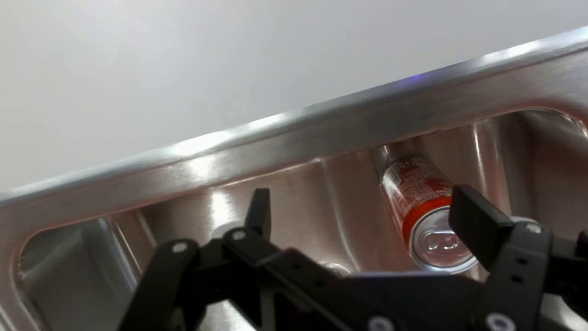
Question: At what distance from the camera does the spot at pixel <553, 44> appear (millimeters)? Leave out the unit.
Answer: 180

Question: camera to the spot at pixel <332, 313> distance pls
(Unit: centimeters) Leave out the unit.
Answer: 7.3

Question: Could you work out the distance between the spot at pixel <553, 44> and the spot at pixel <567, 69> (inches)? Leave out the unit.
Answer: 0.6

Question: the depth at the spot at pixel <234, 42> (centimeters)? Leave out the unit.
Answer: 19.5

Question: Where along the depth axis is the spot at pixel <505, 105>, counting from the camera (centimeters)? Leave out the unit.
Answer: 19.1

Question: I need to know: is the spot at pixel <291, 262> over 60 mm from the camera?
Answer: Yes

